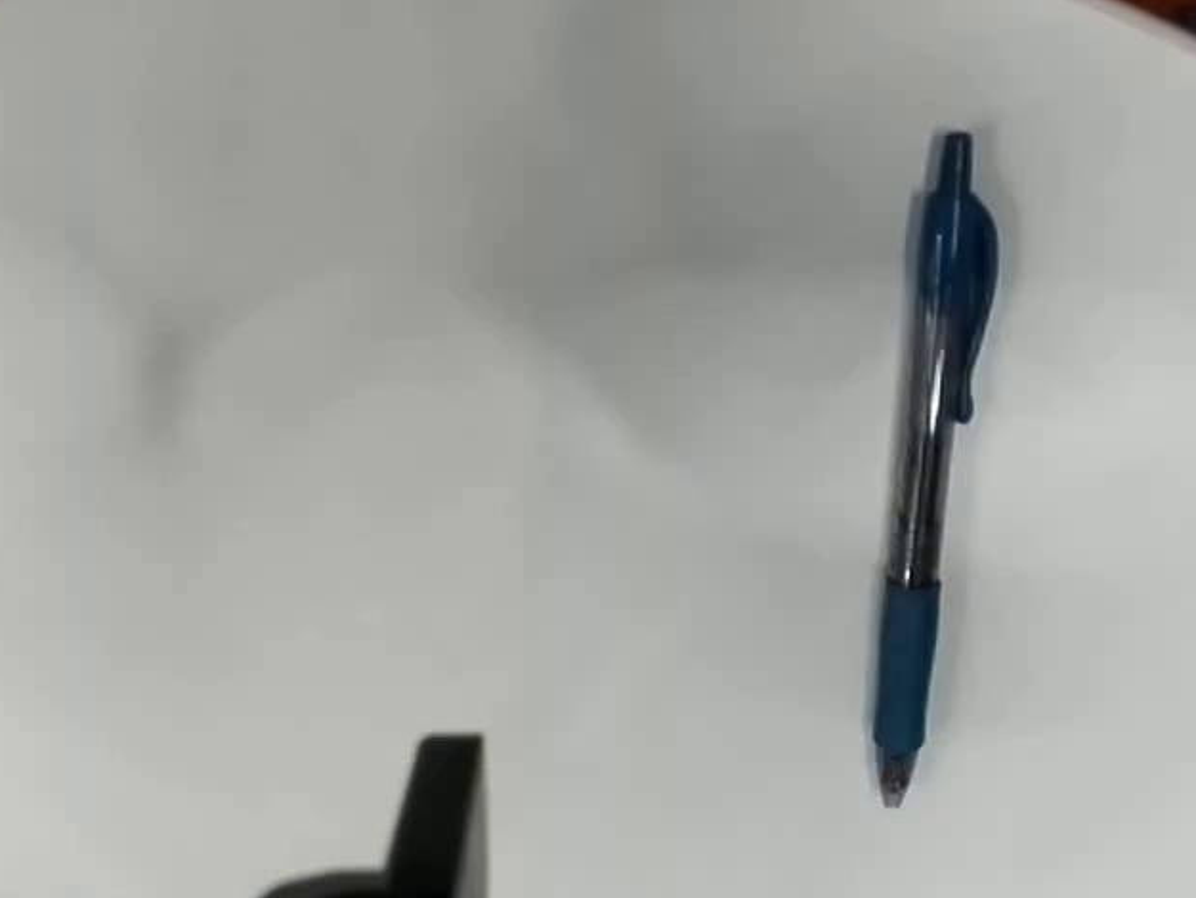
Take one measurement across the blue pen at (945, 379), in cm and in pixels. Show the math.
Real size ~ 14.7 cm
Edge pixels: (904, 795), (969, 137)
Size in pixels = sqrt((969 - 904)**2 + (795 - 137)**2) = 661 px
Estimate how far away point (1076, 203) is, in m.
0.278
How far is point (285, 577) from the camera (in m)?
0.320
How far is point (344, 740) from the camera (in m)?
0.336
